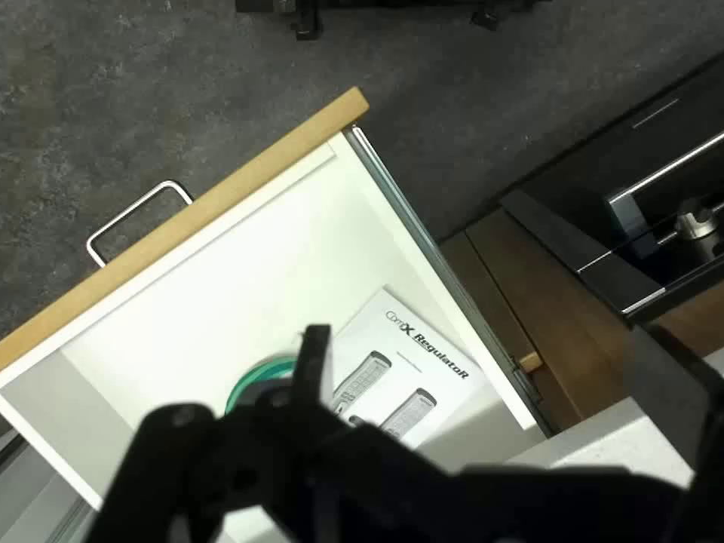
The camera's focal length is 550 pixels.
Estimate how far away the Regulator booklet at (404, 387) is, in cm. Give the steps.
Actual size ≈ 14.8 cm
Edges: (339, 334), (445, 420)
Size in pixels = √((445 − 339)² + (420 − 334)²) = 136 px
Depth = focal length × actual size / size in pixels = 550 × 14.8 / 136 = 59.9 cm
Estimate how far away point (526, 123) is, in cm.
122.4
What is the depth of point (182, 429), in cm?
10.4
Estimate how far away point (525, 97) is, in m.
1.207
